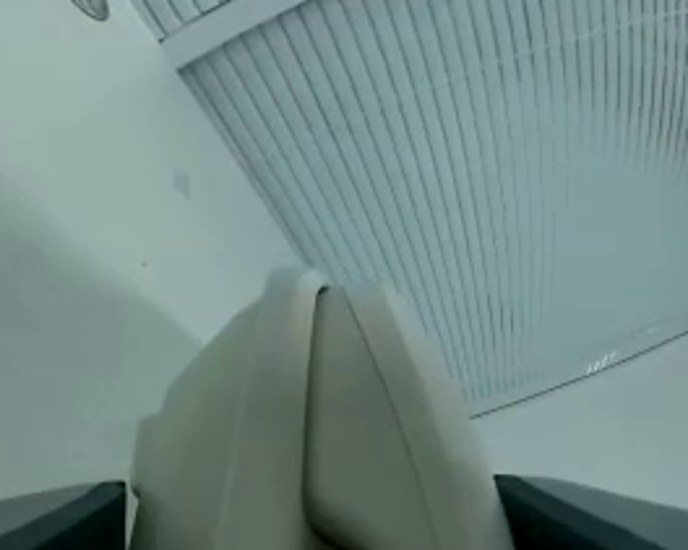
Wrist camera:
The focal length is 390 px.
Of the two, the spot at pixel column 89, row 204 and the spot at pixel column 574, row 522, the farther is the spot at pixel column 89, row 204.
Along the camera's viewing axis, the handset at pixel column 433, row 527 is 0.055m out.
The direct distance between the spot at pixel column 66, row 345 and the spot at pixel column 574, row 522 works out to 0.183m.
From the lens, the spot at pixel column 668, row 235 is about 0.748m away.
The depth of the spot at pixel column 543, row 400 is 1.012m.
